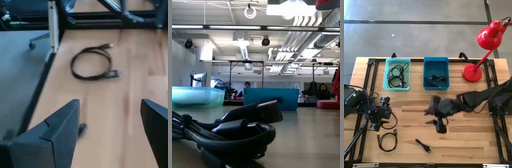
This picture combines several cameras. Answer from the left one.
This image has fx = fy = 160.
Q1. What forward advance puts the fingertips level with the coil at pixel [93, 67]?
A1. It's 346 millimetres.

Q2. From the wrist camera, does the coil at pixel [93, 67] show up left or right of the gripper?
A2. Left.

